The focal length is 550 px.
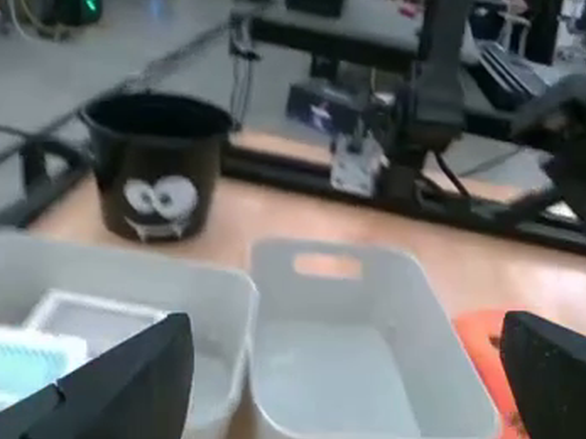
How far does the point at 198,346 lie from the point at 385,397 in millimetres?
149

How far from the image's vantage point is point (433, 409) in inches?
14.77

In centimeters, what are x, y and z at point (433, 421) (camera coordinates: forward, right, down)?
(37.3, 9.7, 13.9)

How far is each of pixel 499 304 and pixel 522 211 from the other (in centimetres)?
17.2

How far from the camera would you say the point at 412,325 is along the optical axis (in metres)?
0.431

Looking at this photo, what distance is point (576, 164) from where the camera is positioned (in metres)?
0.314

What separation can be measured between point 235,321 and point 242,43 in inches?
32.14

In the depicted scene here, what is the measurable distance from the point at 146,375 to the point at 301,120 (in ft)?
11.301

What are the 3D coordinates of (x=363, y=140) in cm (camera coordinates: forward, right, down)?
(81.9, 10.5, -11.6)

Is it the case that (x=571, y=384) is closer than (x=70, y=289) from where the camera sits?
Yes

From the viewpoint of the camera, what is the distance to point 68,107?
3.059 metres

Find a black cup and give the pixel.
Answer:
(159, 162)

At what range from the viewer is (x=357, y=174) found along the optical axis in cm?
72.5

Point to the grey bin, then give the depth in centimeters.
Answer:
[350, 373], 42.8 centimeters

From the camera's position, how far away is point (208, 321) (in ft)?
1.348

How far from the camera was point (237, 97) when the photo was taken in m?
1.241

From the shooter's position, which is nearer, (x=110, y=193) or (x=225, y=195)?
(x=110, y=193)

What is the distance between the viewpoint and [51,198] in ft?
1.857

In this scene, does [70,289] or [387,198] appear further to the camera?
[387,198]
